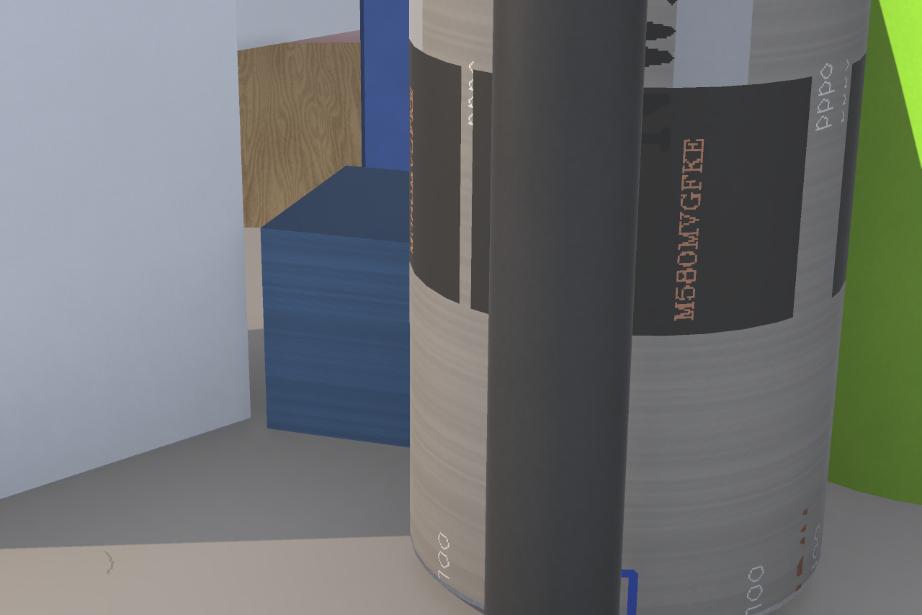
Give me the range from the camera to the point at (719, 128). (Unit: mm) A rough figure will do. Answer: Its depth is about 221 mm.
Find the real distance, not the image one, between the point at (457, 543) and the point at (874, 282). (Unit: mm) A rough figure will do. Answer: Estimated: 88 mm.
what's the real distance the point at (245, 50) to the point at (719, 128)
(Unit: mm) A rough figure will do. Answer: ~4374 mm
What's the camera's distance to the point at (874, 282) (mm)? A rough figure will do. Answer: Looks like 288 mm.
